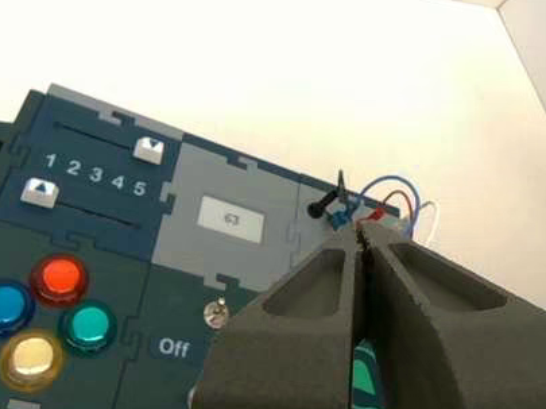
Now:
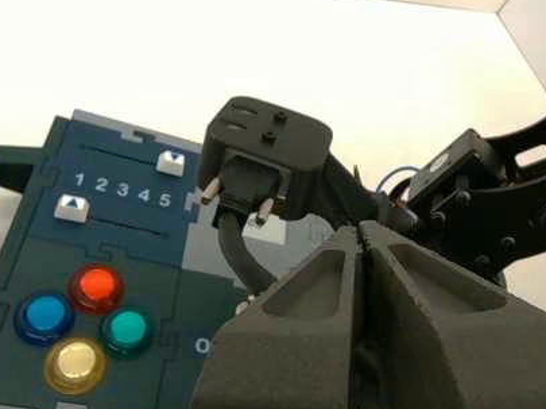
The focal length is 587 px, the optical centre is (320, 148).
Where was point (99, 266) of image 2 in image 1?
[64, 256]
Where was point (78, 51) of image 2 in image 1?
[61, 15]
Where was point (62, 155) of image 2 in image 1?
[34, 133]
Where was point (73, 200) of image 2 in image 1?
[42, 184]
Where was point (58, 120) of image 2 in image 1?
[32, 95]
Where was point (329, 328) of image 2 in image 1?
on the gripper
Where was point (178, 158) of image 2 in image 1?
[157, 145]
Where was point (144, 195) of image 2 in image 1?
[118, 182]
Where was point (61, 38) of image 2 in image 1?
out of view
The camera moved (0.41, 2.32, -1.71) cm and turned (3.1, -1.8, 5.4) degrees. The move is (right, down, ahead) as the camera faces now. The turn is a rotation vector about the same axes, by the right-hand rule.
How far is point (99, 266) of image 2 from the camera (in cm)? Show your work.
Match in image 1: (64, 256)
Lens distortion: small
Corrected for the turn = (64, 256) rotated by (-3.1, 1.8, -5.4) degrees = (95, 310)
Disparity in y = 310 - 266 = 44 px
Pixels from centre = 310 - 148 = 162 px
Depth = (focal length * move down - pixels from centre * move ahead) / disparity = (587 * 2.32 - 162 * (-1.71)) / 44 = (1361.84 - (-277.02)) / 44 = 1638.86 / 44 = 37.2 cm
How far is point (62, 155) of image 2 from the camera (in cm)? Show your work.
Match in image 1: (34, 133)
Lens distortion: small
Corrected for the turn = (34, 133) rotated by (-3.1, 1.8, -5.4) degrees = (57, 190)
Disparity in y = 190 - 155 = 35 px
Pixels from centre = 190 - 148 = 42 px
Depth = (focal length * move down - pixels from centre * move ahead) / disparity = (587 * 2.32 - 42 * (-1.71)) / 35 = (1361.84 - (-71.82)) / 35 = 1433.66 / 35 = 41.0 cm
